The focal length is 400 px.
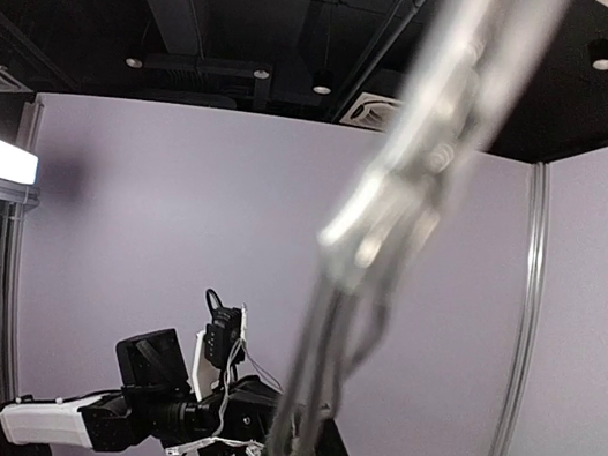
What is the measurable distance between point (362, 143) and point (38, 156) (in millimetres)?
611

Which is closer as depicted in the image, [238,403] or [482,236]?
[238,403]

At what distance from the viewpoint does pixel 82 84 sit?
10.419 ft

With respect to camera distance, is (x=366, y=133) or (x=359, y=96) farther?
(x=359, y=96)

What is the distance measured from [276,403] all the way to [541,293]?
2.180 ft

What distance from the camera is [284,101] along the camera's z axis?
371.5cm

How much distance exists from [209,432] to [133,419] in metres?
0.111

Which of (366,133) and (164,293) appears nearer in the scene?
(164,293)

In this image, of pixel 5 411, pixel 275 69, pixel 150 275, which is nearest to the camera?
pixel 5 411

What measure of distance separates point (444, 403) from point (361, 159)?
0.516m

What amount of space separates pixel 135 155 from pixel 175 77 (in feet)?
10.309

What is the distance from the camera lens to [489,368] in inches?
29.34

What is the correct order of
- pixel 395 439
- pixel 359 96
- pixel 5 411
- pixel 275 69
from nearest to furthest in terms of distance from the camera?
pixel 5 411
pixel 395 439
pixel 359 96
pixel 275 69

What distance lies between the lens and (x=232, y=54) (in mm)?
3500

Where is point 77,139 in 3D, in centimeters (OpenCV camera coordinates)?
(-41.3, -16.0, 63.4)

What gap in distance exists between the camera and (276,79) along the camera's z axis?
379.8 cm

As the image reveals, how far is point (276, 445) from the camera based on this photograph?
0.073 meters

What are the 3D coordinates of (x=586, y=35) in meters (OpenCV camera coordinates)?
(1.774, -1.181, 1.844)

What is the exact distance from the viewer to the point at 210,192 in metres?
0.670

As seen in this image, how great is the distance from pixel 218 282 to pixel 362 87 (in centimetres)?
297.2

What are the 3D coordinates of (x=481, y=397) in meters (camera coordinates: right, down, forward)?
(0.379, 0.363, 0.741)

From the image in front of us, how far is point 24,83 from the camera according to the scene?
3190 mm

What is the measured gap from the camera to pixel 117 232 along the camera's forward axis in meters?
0.642
